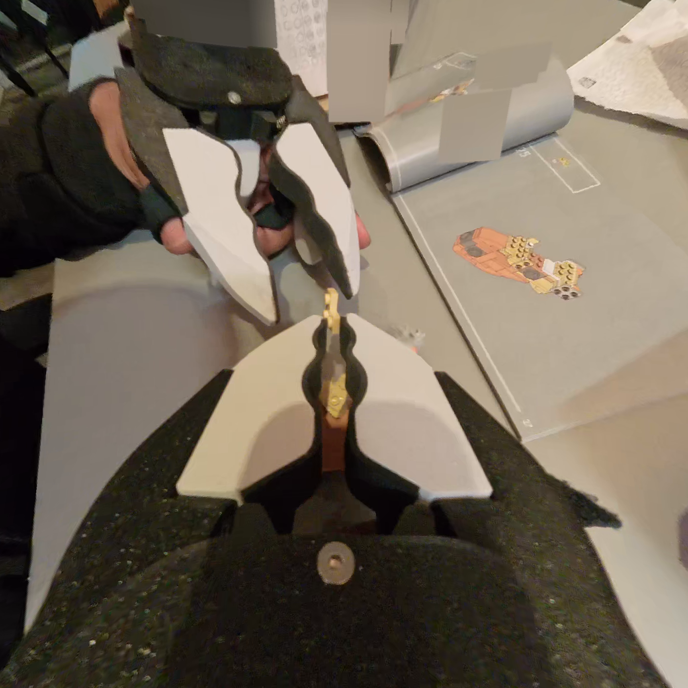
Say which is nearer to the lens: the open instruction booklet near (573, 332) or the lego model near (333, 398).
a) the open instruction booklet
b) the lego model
b)
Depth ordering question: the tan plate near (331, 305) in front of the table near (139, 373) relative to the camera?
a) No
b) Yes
b)
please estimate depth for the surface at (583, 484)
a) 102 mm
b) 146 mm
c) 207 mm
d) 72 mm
b)
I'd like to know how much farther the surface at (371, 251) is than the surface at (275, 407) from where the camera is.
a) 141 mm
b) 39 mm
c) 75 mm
a)
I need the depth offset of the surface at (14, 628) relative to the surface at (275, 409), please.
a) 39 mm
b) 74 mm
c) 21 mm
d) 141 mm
b)
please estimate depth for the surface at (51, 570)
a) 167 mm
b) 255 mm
a)
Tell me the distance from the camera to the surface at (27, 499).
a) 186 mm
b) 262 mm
a)
